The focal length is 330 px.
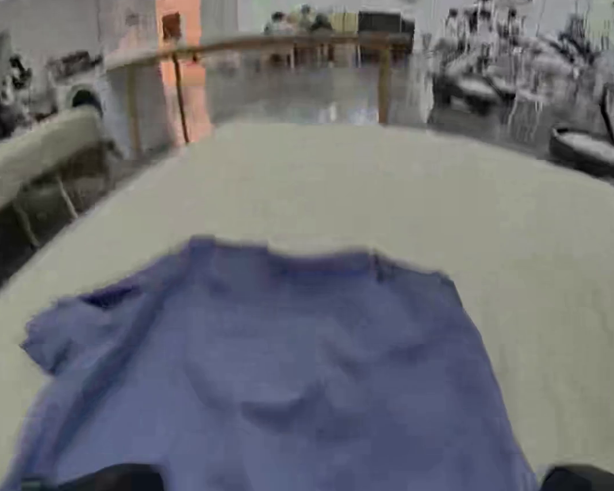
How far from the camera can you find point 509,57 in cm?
348.8

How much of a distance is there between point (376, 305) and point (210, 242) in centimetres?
22.4

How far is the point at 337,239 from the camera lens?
438mm

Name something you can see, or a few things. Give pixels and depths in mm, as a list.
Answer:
- blue short-sleeved shirt (308, 440): 211 mm

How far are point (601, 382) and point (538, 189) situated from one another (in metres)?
0.509

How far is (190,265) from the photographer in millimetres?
383

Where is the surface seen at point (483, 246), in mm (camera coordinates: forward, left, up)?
(416, -245, 5)

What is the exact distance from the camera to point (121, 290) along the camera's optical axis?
35.2 centimetres

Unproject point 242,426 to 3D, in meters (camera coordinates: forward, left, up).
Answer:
(0.223, 0.054, -0.136)

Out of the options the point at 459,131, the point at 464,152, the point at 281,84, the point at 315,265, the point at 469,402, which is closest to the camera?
the point at 469,402

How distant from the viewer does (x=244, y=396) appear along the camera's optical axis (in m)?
0.242

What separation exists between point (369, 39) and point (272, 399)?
160.9 centimetres

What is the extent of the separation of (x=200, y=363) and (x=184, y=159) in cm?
61.6

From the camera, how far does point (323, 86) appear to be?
4506mm

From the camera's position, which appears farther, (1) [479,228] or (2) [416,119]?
(2) [416,119]

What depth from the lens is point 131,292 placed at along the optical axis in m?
0.349

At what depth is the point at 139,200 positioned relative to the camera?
600mm

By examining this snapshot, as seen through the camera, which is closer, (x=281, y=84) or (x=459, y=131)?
(x=459, y=131)
